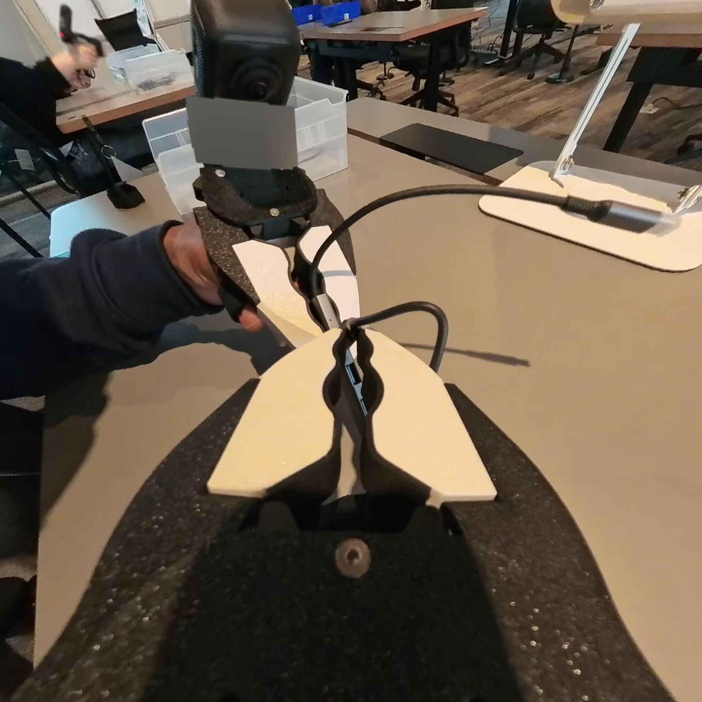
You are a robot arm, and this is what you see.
The point at (632, 141) from the point at (15, 205), distance (millimeters)? -> 5266 millimeters
The point at (76, 314) from the point at (392, 465), distance (millimeters)? -> 308 millimeters
The point at (483, 396) from the point at (410, 170), distance (millimeters)? -> 407 millimeters
Answer this for the image: the point at (410, 170) closer to the camera than the point at (392, 465)? (yes/no) -> No
